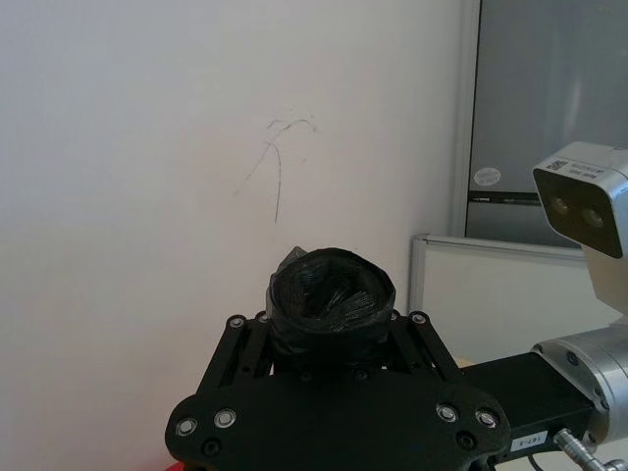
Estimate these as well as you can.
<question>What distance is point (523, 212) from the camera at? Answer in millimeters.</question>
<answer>937 millimeters</answer>
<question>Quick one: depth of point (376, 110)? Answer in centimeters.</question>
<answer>67.0 centimeters</answer>
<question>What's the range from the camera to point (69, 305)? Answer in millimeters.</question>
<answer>336 millimeters</answer>
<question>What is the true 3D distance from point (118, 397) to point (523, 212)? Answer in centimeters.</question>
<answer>92.6 centimeters</answer>
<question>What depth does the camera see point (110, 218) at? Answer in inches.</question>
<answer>13.9 inches</answer>
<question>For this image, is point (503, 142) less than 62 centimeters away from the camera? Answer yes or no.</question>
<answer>no</answer>
